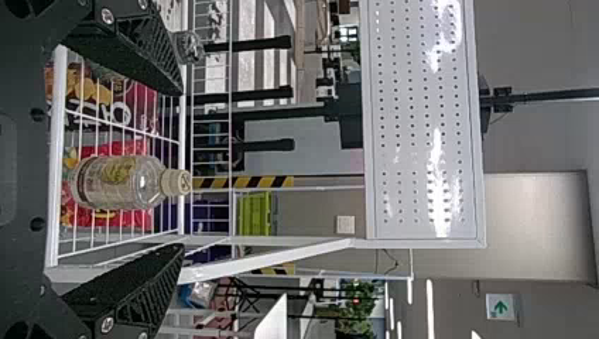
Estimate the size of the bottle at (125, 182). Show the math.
Real span ≈ 13.6 cm
Edge pixels: (69, 182), (191, 182)
Span in pixels = 191 - 69 = 122 px
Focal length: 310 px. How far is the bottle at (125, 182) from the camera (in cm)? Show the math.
Distance from the camera = focal length · real span / span in pixels = 310 · 13.6 / 122 = 34.6 cm
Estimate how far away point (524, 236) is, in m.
1.962
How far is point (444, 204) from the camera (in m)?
0.505
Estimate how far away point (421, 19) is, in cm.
53.4
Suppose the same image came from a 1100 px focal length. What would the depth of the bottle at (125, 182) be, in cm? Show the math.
Distance from the camera = focal length · real span / span in pixels = 1100 · 13.6 / 122 = 122.6 cm
